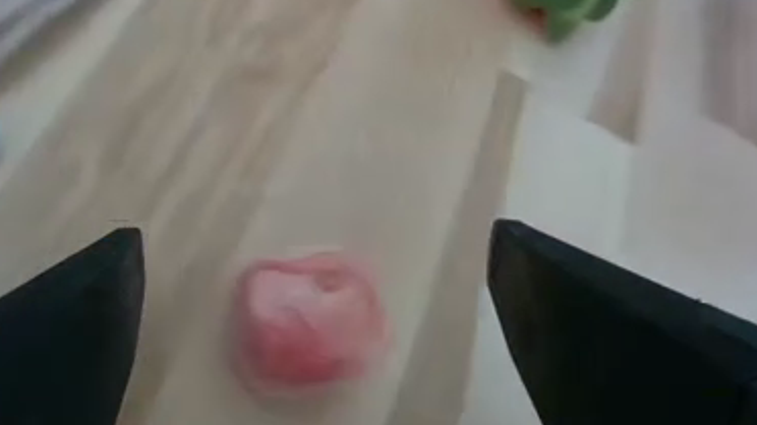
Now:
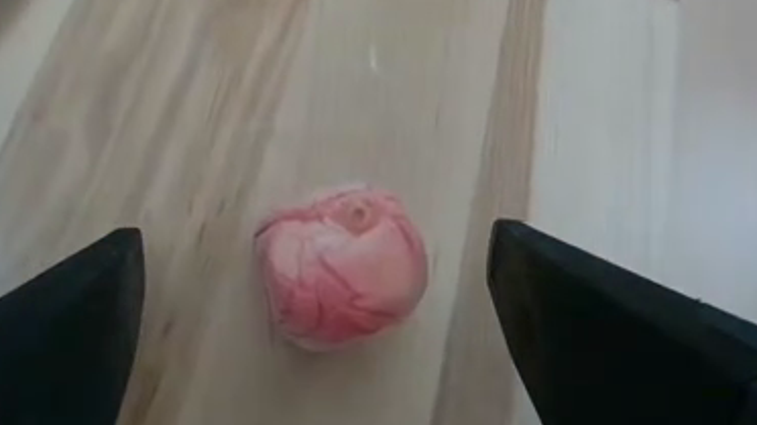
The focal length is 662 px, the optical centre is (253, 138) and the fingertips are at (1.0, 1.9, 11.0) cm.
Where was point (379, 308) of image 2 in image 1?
[339, 359]
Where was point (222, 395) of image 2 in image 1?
[185, 423]
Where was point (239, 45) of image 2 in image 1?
[246, 114]
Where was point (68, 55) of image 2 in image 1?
[94, 95]
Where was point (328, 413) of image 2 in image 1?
out of view
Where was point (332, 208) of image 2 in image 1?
[310, 265]
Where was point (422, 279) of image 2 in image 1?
[378, 343]
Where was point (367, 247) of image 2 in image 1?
[336, 304]
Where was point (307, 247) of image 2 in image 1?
[284, 296]
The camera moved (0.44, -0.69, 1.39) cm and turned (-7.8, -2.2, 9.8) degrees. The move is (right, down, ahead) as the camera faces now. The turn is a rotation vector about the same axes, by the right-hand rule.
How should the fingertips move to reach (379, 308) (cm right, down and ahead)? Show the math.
In image 1: (339, 359)
Lens distortion: small
Without the rotation = (339, 359) rotated by (7.8, 2.2, -9.8) degrees = (390, 245)
Disparity in y = 245 − 308 = -63 px
Pixels from centre = 245 − 138 = 107 px
Depth = (focal length × move down − pixels from centre × move ahead) / disparity = (662 × (-0.69) − 107 × 1.39) / (-63) = (-456.78 − 148.73) / (-63) = -605.51 / (-63) = 9.6 cm
Right of the camera = (x − centre x) × depth / focal length = (379 − 253) × 9.6 / 662 = 1.8 cm
Down from the camera = (y − centre y) × depth / focal length = (308 − 138) × 9.6 / 662 = 2.5 cm
From the fingertips = (right, down, depth) − fingertips = (1.8, 2.5, 9.6) − (1.0, 1.9, 11.0) = (0.8, 0.6, -1.4) cm
Is that point where the fingertips would close? yes
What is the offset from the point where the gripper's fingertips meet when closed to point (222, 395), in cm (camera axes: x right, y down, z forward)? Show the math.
In image 1: (185, 423)
Lens distortion: small
Without the rotation = (185, 423) rotated by (7.8, 2.2, -9.8) degrees = (253, 326)
Disparity in y = 326 − 395 = -69 px
Pixels from centre = 326 − 138 = 188 px
Depth = (focal length × move down − pixels from centre × move ahead) / disparity = (662 × (-0.69) − 188 × 1.39) / (-69) = (-456.78 − 261.32) / (-69) = -718.1 / (-69) = 10.4 cm
Right of the camera = (x − centre x) × depth / focal length = (222 − 253) × 10.4 / 662 = -0.5 cm
Down from the camera = (y − centre y) × depth / focal length = (395 − 138) × 10.4 / 662 = 4.0 cm
From the fingertips = (right, down, depth) − fingertips = (-0.5, 4.0, 10.4) − (1.0, 1.9, 11.0) = (-1.5, 2.1, -0.6) cm
Is that point where the fingertips would close? no
